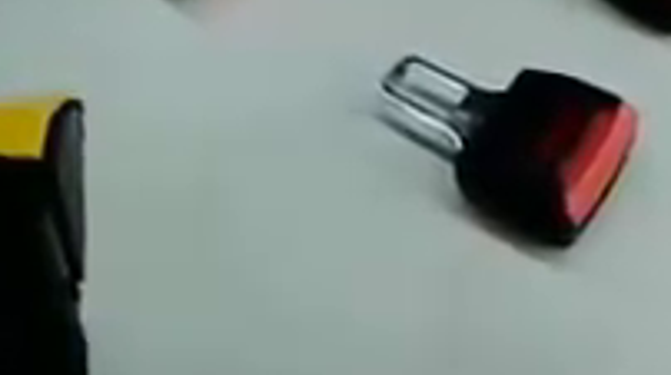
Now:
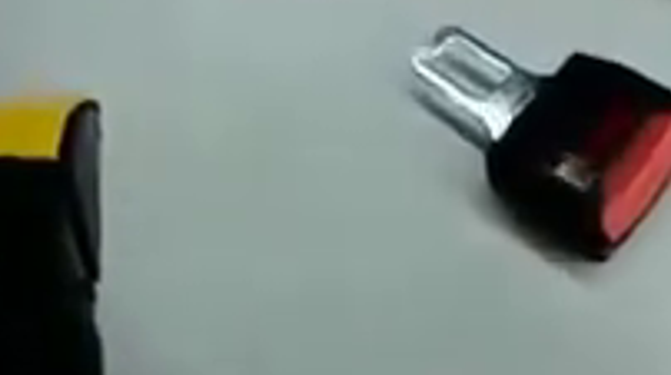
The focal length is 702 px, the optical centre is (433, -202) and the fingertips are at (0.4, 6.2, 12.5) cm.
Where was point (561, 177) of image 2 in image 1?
[522, 175]
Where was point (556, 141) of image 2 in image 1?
[513, 148]
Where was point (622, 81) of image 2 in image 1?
[570, 90]
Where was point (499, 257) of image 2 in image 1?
[466, 254]
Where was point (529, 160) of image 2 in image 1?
[495, 164]
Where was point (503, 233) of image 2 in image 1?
[470, 232]
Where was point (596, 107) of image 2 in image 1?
[544, 117]
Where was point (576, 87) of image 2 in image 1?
[526, 99]
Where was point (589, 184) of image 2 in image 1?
[553, 176]
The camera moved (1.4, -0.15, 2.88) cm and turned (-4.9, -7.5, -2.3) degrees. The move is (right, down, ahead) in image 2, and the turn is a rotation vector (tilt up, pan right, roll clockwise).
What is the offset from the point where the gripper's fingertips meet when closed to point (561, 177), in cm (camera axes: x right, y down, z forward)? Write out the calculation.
In image 1: (522, 175)
Lens distortion: large, but it has little effect on this depth
Corrected for the turn = (522, 175) rotated by (4.9, 7.5, 2.3) degrees = (598, 114)
Shift in y = 114 − 177 = -63 px
Pixels from centre = 114 − (-202) = 316 px
Depth = (focal length × move down − pixels from centre × move ahead) ÷ shift = (702 × (-0.15) − 316 × 2.88) ÷ (-63) = (-105.3 − 910.08) ÷ (-63) = -1015.38 ÷ (-63) = 16.1 cm
Right of the camera ≈ 3.3 cm
Down from the camera ≈ 9.8 cm
From the fingertips = (right, down, depth) − fingertips = (3.3, 9.8, 16.1) − (0.4, 6.2, 12.5) = (2.9, 3.6, 3.6) cm
If I closed now, would that point be between the fingertips? no
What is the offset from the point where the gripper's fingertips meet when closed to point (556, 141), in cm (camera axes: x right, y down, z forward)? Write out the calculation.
In image 1: (513, 148)
Lens distortion: large, but it has little effect on this depth
Corrected for the turn = (513, 148) rotated by (4.9, 7.5, 2.3) degrees = (590, 87)
Shift in y = 87 − 141 = -54 px
Pixels from centre = 87 − (-202) = 289 px
Depth = (focal length × move down − pixels from centre × move ahead) ÷ shift = (702 × (-0.15) − 289 × 2.88) ÷ (-54) = (-105.3 − 832.32) ÷ (-54) = -937.62 ÷ (-54) = 17.4 cm
Right of the camera ≈ 3.4 cm
Down from the camera ≈ 9.4 cm
From the fingertips = (right, down, depth) − fingertips = (3.4, 9.4, 17.4) − (0.4, 6.2, 12.5) = (3.0, 3.2, 4.9) cm
If I closed now, would that point be between the fingertips? no
